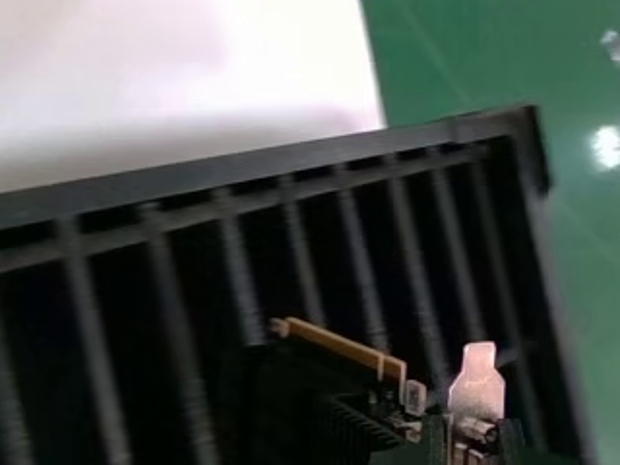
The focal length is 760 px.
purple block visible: no
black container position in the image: x=97, y=270
